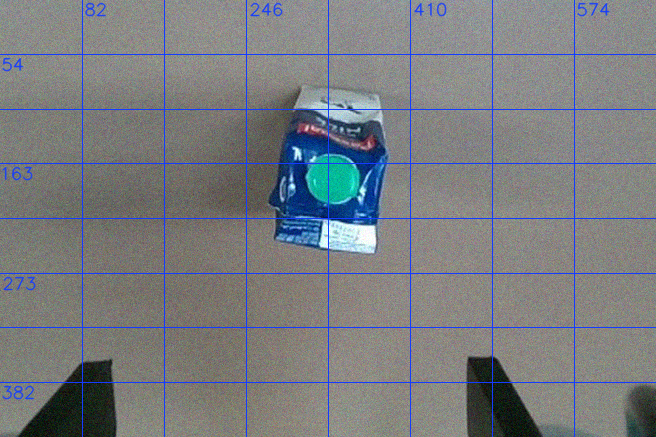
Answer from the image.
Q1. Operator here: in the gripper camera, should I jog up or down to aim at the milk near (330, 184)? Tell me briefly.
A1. Move up in the image.

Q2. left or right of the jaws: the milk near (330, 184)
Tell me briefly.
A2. My answer: right.

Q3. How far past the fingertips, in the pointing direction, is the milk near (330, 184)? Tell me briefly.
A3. Estimated 8.8 inches.

